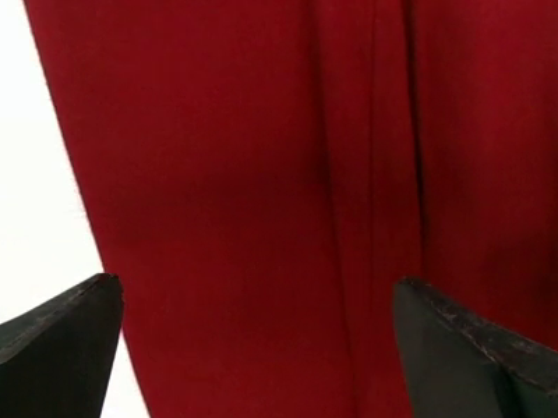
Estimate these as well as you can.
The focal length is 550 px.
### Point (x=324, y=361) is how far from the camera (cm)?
It's 23.8 centimetres away.

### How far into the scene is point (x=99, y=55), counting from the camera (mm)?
Approximately 199 millimetres.

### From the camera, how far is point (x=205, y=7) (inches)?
I'd say 7.8 inches.

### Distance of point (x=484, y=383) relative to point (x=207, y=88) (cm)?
I'd say 15.4 centimetres.

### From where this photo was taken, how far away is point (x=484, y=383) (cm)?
It's roughly 8.3 centimetres from the lens.

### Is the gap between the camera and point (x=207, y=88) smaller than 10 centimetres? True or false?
false

